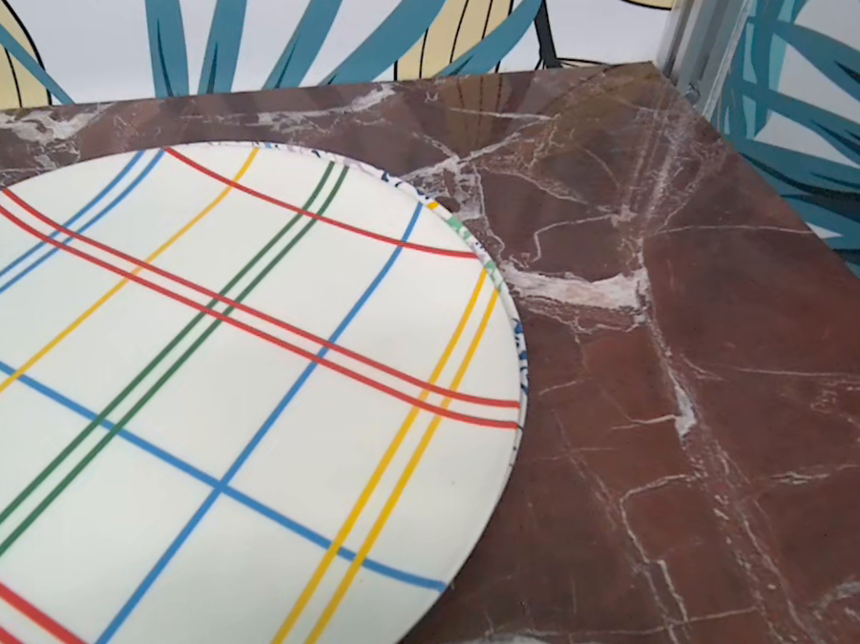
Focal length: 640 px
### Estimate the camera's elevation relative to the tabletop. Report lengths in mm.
189

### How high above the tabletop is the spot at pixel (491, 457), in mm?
18

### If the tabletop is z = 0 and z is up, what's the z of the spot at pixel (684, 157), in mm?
0

